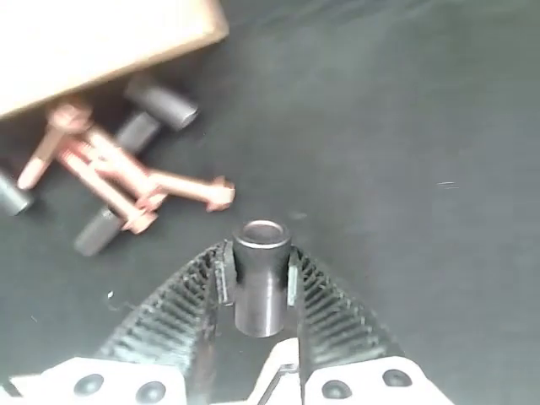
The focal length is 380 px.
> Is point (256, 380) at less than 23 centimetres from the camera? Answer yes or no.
no
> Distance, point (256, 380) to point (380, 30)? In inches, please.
9.8 inches
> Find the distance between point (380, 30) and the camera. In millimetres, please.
185 millimetres
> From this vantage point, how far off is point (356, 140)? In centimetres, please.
20.9 centimetres
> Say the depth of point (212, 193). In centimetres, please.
22.3 centimetres
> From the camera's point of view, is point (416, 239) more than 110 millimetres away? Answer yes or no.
yes
